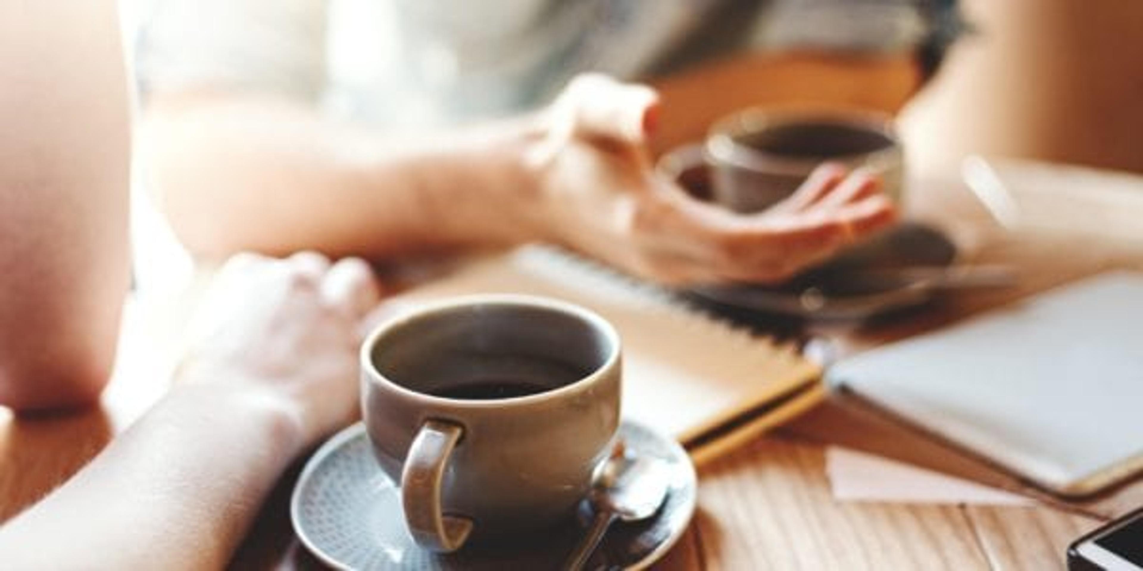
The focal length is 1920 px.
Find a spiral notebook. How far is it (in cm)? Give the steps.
Position in the image: (660, 348)
Edges: (461, 266), (797, 414)
Size in the image = √((797 - 461)² + (414 - 266)²) = 367 px
Physical size ≈ 16.1 cm
Depth = focal length × physical size / size in the image = 1920 × 16.1 / 367 = 84.2 cm
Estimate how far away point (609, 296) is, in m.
0.921
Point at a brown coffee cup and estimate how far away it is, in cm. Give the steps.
Position in the image: (489, 414)
Edges: (389, 475), (615, 331)
Size in the image = √((615 - 389)² + (475 - 331)²) = 268 px
Physical size ≈ 9.7 cm
Depth = focal length × physical size / size in the image = 1920 × 9.7 / 268 = 69.5 cm
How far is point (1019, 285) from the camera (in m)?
0.932
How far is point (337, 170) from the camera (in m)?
1.005
